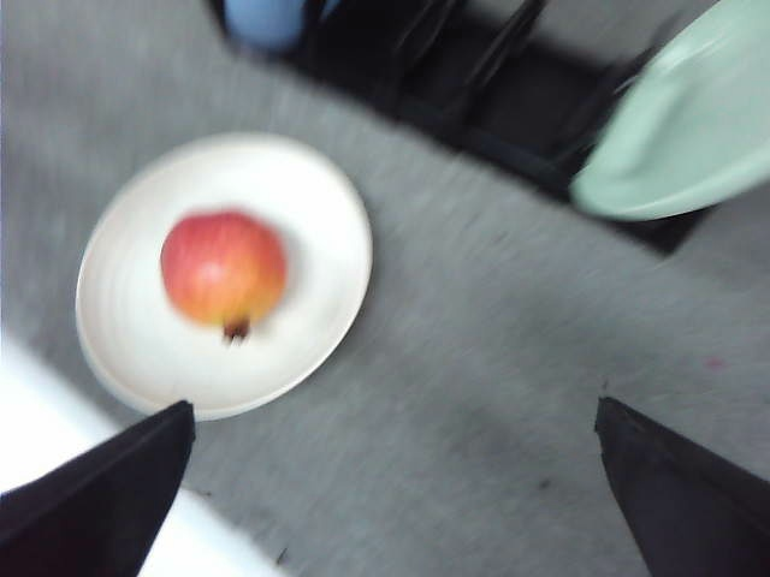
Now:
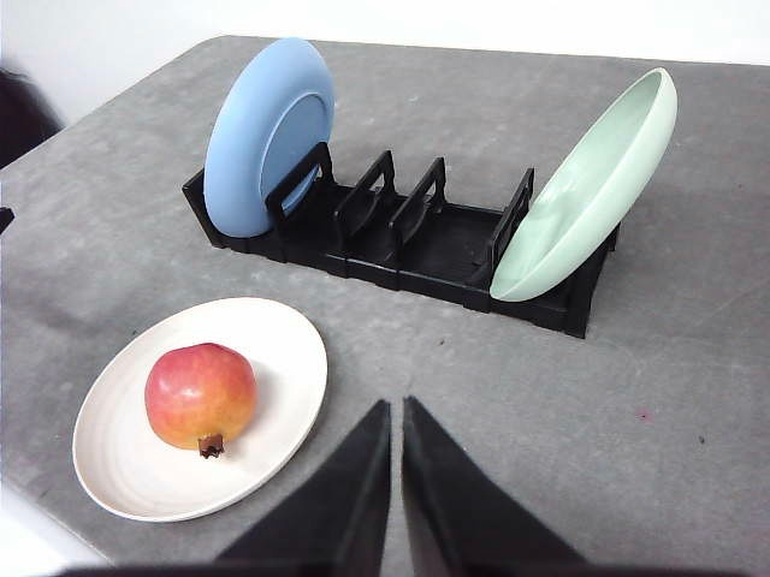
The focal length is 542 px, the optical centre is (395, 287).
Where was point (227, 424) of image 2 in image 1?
[256, 307]
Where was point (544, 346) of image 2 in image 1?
[621, 261]
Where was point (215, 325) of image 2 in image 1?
[237, 176]
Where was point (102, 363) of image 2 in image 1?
[100, 195]
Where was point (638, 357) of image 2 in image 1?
[725, 293]
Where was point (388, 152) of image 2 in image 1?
out of view
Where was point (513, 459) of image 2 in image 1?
[565, 390]
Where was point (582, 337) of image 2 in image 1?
[667, 256]
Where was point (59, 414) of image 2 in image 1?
[56, 253]
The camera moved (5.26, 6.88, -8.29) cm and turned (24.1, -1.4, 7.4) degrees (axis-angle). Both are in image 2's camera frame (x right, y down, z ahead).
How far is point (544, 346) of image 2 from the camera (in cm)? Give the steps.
Same point in image 1: (621, 261)
Lens distortion: small
With the camera's turn undone = (621, 261) rotated by (-24.1, 1.4, -7.4) degrees = (661, 466)
Parallax in y = 466 - 346 = 120 px
Pixels from centre = 466 - 287 = 179 px
Depth = (focal length * move down - pixels from centre * move ahead) / parallax = (542 * 6.88 - 179 * (-8.29)) / 120 = (3728.96 - (-1483.91)) / 120 = 5212.87 / 120 = 43.4 cm
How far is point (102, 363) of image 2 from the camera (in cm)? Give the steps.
Same point in image 1: (100, 195)
Lens distortion: small
With the camera's turn undone = (100, 195) rotated by (-24.1, 1.4, -7.4) degrees = (113, 465)
Parallax in y = 465 - 363 = 102 px
Pixels from centre = 465 - 287 = 178 px
Depth = (focal length * move down - pixels from centre * move ahead) / parallax = (542 * 6.88 - 178 * (-8.29)) / 102 = (3728.96 - (-1475.62)) / 102 = 5204.58 / 102 = 51.0 cm
